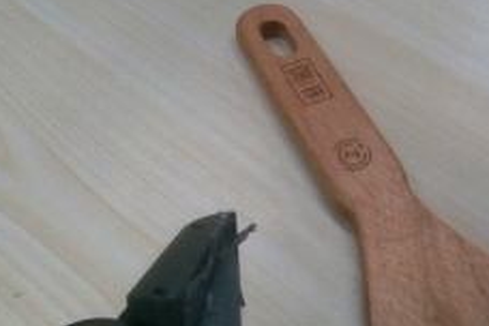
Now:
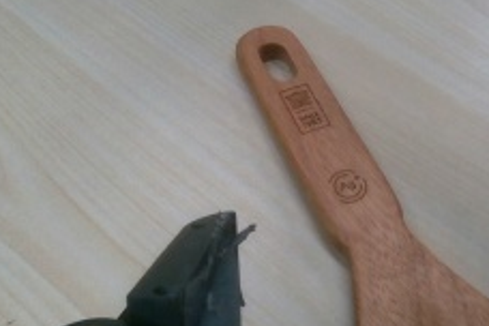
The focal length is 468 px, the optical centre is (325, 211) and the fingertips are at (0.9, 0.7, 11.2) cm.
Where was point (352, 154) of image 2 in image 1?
[355, 124]
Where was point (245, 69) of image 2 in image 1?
[246, 46]
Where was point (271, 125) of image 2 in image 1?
[273, 98]
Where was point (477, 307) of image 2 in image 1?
[484, 268]
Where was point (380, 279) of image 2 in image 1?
[388, 243]
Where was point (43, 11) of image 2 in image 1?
out of view
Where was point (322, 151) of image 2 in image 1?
[325, 121]
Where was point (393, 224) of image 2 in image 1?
[398, 189]
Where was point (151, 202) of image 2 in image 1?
[155, 176]
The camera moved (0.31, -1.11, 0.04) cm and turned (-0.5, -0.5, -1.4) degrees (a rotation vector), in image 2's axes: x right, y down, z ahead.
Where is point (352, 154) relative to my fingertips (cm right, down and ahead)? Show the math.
Match in image 1: (355, 124)
Lens distortion: small
Corrected for the turn = (355, 124) rotated by (0.5, 0.5, 1.4) degrees = (361, 121)
Shift in y = 121 - 154 = -33 px
Pixels from centre = 121 - 211 = -90 px
Depth = (focal length * move down - pixels from centre * move ahead) / shift = (468 * (-1.11) - (-90) * 0.04) / (-33) = (-519.48 - (-3.6)) / (-33) = -515.88 / (-33) = 15.6 cm
Right of the camera = (x - centre x) * depth / focal length = (352 - 325) * 15.6 / 468 = 0.9 cm
Down from the camera = (y - centre y) * depth / focal length = (154 - 211) * 15.6 / 468 = -1.9 cm
From the fingertips = (right, down, depth) - fingertips = (0.9, -1.9, 15.6) - (0.9, 0.7, 11.2) = (0.0, -2.6, 4.4) cm
Would the fingertips close on that exact spot? no
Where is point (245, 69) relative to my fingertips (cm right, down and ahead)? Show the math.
Match in image 1: (246, 46)
Lens distortion: small
Corrected for the turn = (246, 46) rotated by (0.5, 0.5, 1.4) degrees = (254, 40)
Shift in y = 40 - 69 = -29 px
Pixels from centre = 40 - 211 = -171 px
Depth = (focal length * move down - pixels from centre * move ahead) / shift = (468 * (-1.11) - (-171) * 0.04) / (-29) = (-519.48 - (-6.84)) / (-29) = -512.64 / (-29) = 17.7 cm
Right of the camera = (x - centre x) * depth / focal length = (245 - 325) * 17.7 / 468 = -3.0 cm
Down from the camera = (y - centre y) * depth / focal length = (69 - 211) * 17.7 / 468 = -5.4 cm
From the fingertips = (right, down, depth) - fingertips = (-3.0, -5.4, 17.7) - (0.9, 0.7, 11.2) = (-3.9, -6.1, 6.5) cm
Would the fingertips close on that exact spot? no
